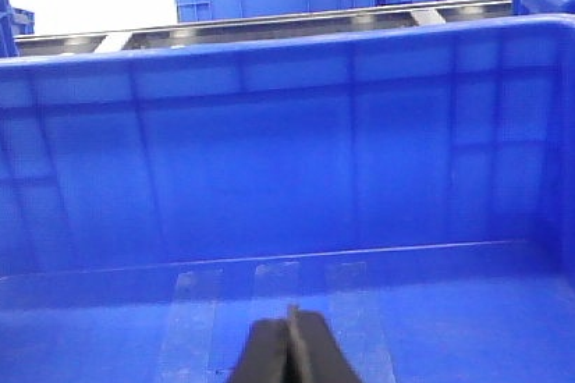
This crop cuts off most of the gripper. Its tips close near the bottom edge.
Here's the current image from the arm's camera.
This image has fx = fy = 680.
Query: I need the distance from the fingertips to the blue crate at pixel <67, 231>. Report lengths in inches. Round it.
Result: ~16 inches
